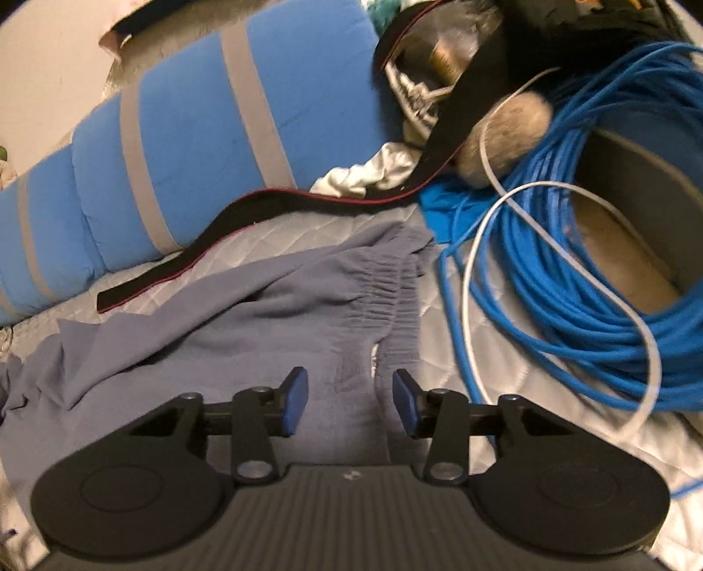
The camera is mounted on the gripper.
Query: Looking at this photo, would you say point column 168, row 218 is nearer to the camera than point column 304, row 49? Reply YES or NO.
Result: NO
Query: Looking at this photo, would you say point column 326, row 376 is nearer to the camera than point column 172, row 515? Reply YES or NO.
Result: NO
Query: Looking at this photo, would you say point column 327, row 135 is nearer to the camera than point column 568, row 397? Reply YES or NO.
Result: NO
